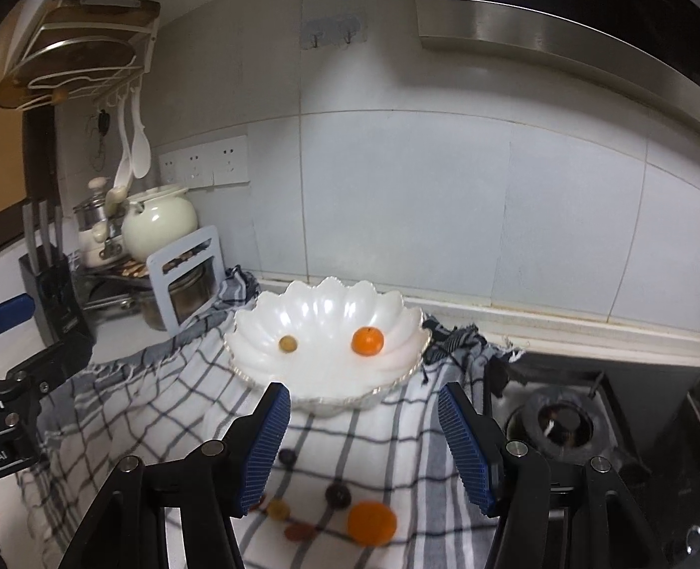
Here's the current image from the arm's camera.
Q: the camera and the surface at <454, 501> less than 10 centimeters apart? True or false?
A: false
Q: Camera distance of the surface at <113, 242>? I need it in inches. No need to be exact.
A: 20 inches
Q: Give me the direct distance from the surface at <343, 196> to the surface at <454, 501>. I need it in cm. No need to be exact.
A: 46 centimeters
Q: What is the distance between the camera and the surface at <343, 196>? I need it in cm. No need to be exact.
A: 50 centimeters
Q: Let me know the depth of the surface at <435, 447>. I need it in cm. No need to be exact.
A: 29 centimeters
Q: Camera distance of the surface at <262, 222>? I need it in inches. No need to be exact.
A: 22 inches
